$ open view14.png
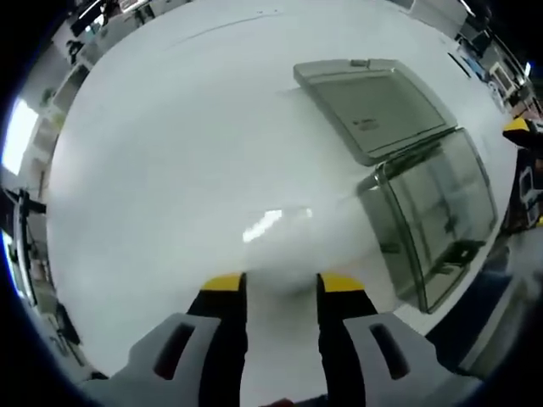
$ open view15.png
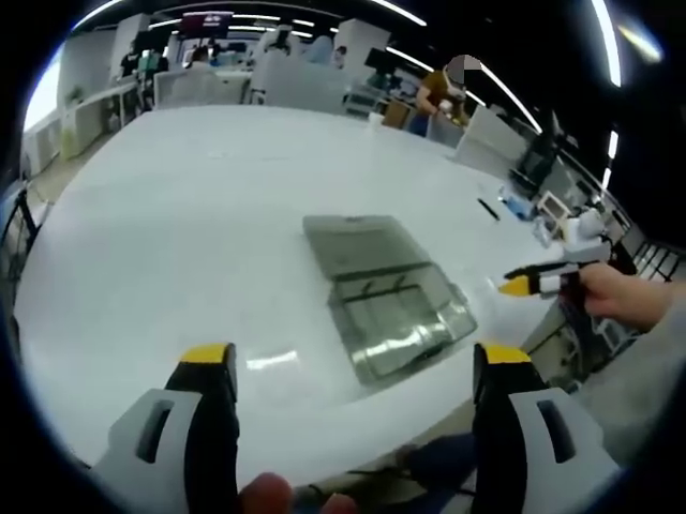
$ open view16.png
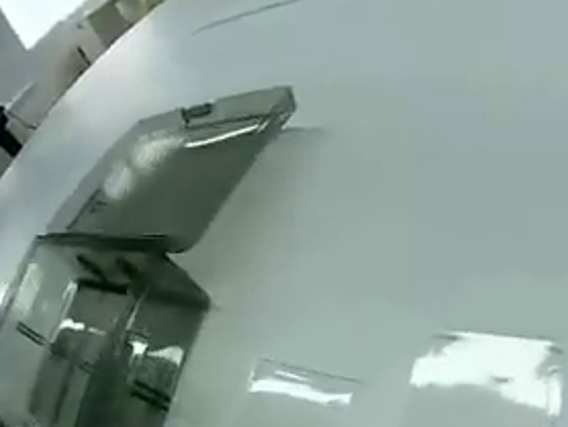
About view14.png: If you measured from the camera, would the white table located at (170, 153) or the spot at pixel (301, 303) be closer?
spot at pixel (301, 303)
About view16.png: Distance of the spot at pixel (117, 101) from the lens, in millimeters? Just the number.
549
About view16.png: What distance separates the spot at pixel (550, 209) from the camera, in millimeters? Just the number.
153
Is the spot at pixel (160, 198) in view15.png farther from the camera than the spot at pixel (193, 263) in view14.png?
yes
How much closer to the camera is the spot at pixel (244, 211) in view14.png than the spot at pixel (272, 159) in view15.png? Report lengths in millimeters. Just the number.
348
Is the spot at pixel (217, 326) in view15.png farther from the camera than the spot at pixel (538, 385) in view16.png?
yes
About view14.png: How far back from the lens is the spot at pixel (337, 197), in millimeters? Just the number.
140
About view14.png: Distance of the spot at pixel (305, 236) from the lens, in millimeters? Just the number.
134
